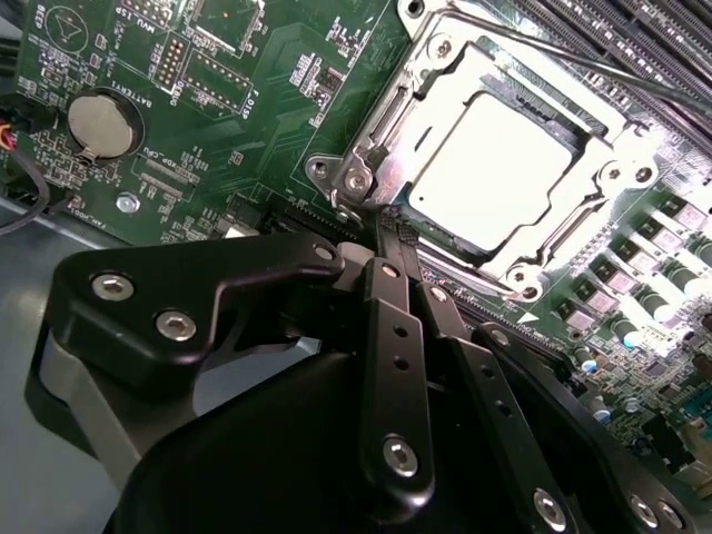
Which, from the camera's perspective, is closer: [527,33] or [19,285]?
[527,33]

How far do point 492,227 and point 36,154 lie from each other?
0.157 meters

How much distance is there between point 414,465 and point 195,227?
125 mm

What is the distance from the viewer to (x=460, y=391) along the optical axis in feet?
0.301

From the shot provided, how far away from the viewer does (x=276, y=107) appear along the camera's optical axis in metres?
0.139

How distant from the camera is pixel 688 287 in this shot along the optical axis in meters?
0.160

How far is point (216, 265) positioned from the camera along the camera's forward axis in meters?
0.090

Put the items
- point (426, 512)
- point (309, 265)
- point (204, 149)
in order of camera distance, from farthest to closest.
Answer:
1. point (204, 149)
2. point (309, 265)
3. point (426, 512)

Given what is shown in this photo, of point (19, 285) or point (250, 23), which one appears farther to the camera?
point (19, 285)

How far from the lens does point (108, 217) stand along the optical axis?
6.27 inches

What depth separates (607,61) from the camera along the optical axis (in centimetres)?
12.9

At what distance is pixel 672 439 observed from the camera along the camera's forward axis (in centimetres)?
19.4

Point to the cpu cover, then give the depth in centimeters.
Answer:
[624, 146], 14.0 centimeters

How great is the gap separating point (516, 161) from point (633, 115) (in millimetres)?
40

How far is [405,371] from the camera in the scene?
0.273 feet

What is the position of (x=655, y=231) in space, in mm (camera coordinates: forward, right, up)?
(151, 105, 11)

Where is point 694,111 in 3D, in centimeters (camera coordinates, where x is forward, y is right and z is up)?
(13.4, 10.5, 4.7)

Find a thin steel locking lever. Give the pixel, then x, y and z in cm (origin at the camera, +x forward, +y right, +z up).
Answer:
(580, 61), at (12.9, 6.7, 6.0)
